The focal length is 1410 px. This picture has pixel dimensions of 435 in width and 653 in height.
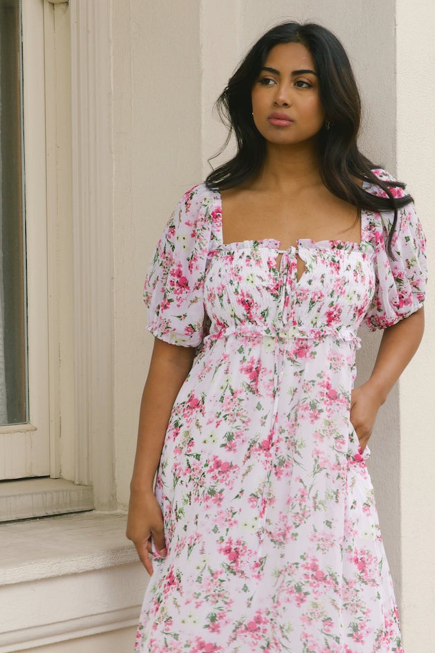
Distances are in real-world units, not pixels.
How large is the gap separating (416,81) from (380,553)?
103cm

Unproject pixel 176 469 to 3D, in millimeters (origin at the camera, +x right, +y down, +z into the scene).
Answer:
(-81, 283, 2806)

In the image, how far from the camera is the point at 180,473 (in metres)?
2.80

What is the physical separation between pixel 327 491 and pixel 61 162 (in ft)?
3.58

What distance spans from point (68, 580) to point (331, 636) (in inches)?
21.6

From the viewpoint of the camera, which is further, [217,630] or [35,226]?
[35,226]

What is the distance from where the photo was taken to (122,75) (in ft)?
10.7

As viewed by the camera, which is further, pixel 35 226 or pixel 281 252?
pixel 35 226

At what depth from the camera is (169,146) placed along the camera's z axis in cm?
321

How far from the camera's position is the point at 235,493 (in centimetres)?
274

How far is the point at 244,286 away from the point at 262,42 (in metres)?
0.49

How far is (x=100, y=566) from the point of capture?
2871 millimetres

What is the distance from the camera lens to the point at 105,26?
327 cm

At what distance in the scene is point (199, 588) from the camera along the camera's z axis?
8.94 feet

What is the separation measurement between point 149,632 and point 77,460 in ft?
2.08

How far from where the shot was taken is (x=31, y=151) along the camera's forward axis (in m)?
3.27

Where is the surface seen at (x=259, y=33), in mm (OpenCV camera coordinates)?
(96, -657, 3200)

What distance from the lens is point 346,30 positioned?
309 centimetres

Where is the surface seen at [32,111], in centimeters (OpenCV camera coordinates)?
(-42, -49, 327)

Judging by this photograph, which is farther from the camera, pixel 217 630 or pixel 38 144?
pixel 38 144

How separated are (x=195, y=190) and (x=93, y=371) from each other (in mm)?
583
